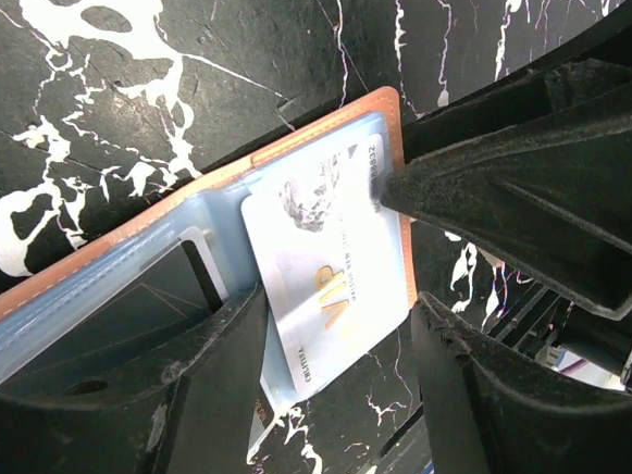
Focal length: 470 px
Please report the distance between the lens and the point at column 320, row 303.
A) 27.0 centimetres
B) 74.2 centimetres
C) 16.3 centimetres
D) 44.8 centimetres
C

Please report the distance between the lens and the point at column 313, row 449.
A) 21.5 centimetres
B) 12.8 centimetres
A

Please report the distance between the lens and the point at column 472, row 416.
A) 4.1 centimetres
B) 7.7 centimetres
B

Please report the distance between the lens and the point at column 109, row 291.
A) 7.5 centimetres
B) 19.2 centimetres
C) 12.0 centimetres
C

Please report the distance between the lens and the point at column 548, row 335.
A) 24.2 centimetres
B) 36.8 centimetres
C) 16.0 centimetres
B

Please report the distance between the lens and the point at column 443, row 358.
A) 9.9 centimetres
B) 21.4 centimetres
A

